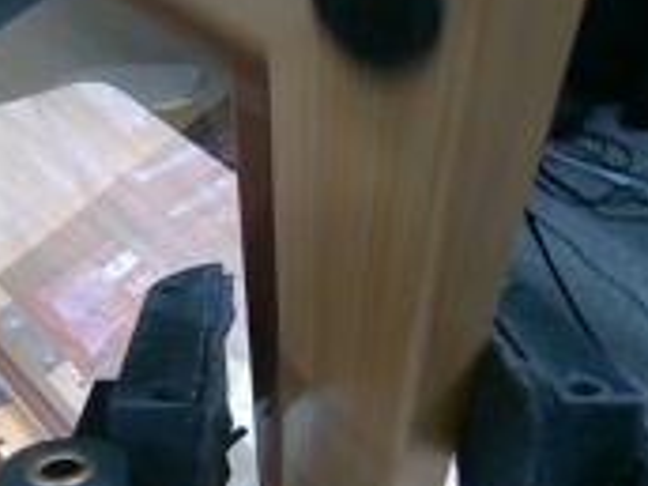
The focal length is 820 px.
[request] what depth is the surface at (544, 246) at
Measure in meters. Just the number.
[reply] 1.667
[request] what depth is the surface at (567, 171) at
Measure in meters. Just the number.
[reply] 1.907
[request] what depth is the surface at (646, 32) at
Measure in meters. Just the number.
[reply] 2.028
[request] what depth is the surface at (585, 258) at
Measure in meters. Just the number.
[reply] 1.658
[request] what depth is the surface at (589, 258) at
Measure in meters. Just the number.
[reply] 1.660
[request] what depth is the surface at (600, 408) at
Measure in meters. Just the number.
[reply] 0.074
